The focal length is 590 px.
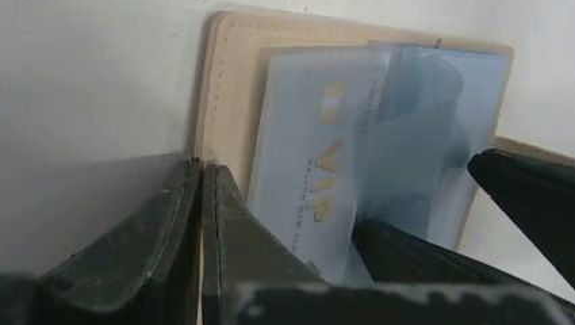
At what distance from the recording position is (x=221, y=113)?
154mm

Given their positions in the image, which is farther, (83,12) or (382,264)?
(382,264)

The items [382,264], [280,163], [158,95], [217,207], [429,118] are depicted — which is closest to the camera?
[217,207]

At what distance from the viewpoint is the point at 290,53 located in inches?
6.39

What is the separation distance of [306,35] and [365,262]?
0.283 feet

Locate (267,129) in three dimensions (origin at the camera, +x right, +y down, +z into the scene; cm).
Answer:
(-0.6, -1.0, 16.6)

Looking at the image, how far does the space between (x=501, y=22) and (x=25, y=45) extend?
0.196 metres

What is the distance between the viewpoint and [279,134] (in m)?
0.171

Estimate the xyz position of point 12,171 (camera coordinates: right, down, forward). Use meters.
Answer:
(-0.059, 0.002, 0.121)

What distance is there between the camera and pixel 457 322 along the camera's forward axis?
0.034m

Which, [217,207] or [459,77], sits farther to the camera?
[459,77]

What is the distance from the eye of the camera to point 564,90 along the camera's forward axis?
31.6cm

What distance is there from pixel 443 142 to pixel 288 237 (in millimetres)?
83

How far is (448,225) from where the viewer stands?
0.868 ft

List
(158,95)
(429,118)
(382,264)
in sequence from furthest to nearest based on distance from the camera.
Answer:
(429,118)
(382,264)
(158,95)

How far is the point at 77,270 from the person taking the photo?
0.260 ft

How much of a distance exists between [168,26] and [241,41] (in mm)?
22

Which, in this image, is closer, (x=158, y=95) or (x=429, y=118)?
(x=158, y=95)

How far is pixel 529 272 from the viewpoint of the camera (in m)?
0.368

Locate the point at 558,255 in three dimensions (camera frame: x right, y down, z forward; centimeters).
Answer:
(10.0, 3.4, 23.4)

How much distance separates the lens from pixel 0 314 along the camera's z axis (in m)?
0.032

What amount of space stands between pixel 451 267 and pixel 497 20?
11.3cm
